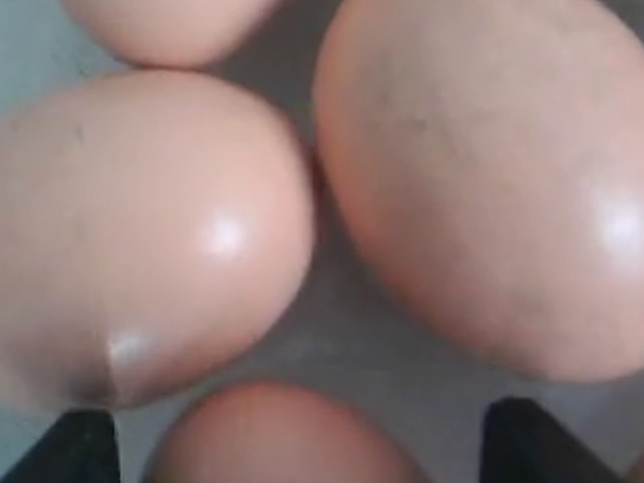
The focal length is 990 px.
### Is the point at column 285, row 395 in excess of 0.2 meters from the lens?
no

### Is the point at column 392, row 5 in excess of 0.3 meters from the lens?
no

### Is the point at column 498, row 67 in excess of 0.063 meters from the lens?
yes

